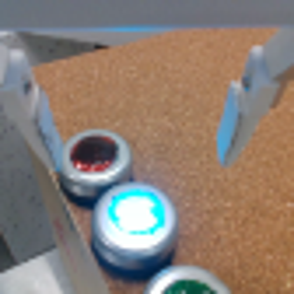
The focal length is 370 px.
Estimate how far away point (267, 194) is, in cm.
35.1
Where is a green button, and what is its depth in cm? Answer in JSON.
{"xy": [180, 281], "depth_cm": 25.3}
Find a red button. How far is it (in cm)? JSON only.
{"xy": [96, 162], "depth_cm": 32.3}
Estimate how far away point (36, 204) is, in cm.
139.0
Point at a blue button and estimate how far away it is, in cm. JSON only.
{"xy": [134, 218], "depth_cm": 27.9}
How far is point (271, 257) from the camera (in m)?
0.31
